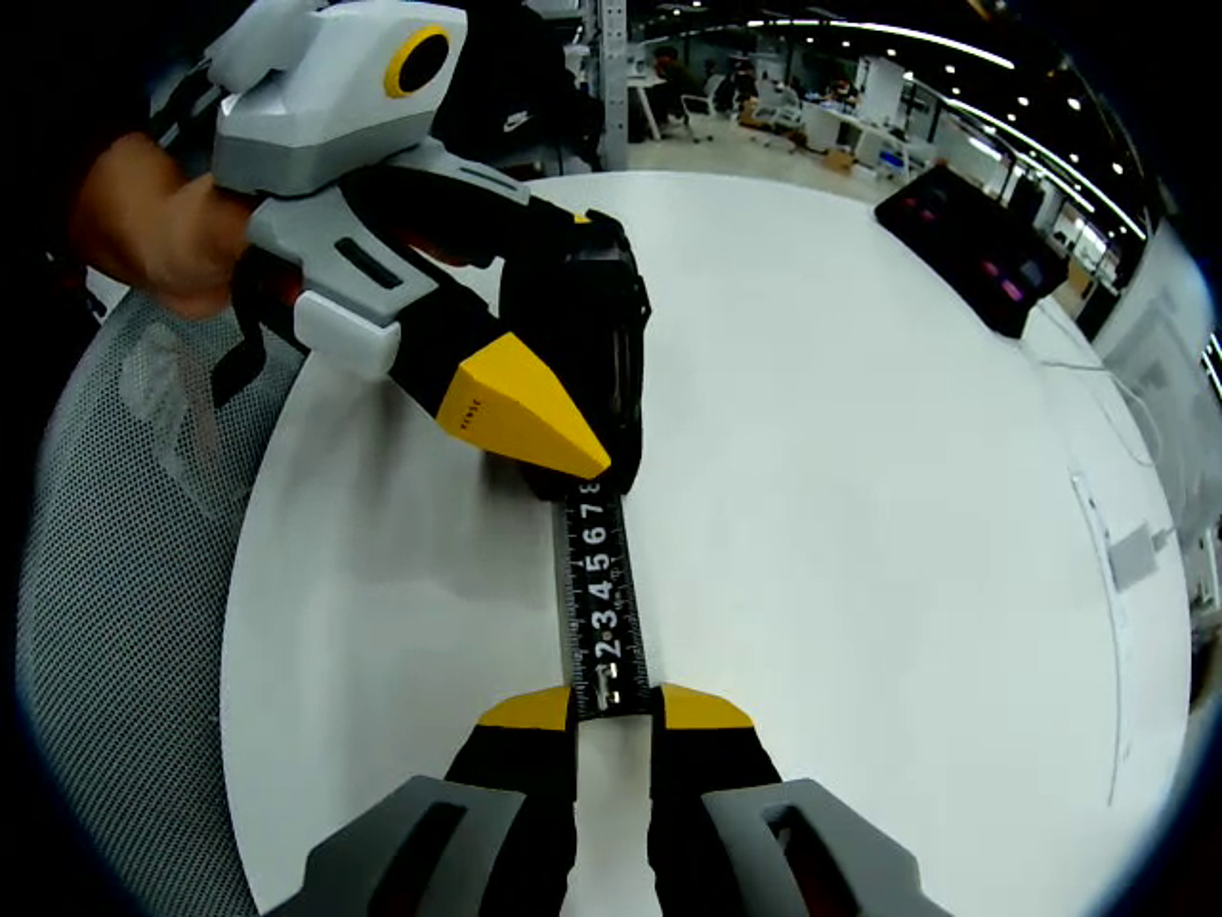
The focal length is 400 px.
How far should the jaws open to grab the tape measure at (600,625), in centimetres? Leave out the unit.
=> 2.5
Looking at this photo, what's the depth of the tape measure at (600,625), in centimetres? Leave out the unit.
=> 12.4
